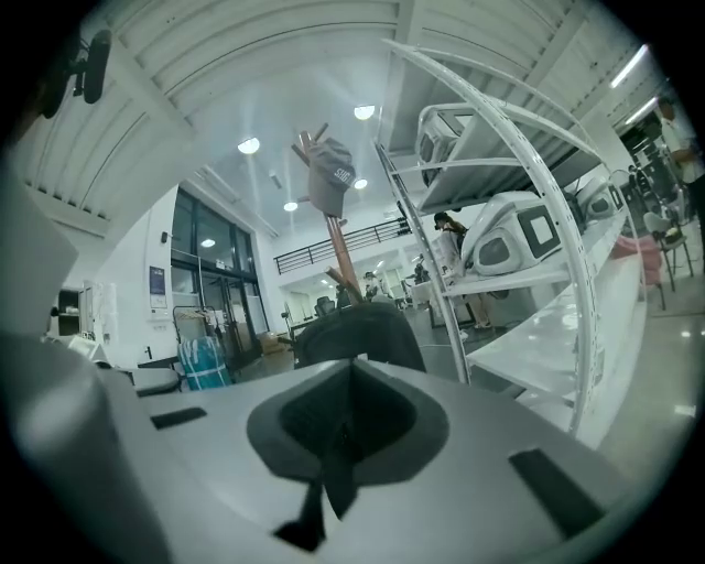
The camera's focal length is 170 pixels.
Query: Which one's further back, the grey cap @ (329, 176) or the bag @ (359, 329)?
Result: The grey cap.
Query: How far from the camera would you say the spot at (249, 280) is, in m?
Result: Close to 4.959m.
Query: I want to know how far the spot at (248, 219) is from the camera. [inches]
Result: Its depth is about 198.9in.
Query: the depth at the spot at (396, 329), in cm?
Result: 25.2cm, roughly.
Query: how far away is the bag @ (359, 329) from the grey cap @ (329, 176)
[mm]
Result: Somewhere around 372mm.
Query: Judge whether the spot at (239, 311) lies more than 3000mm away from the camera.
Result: Yes.
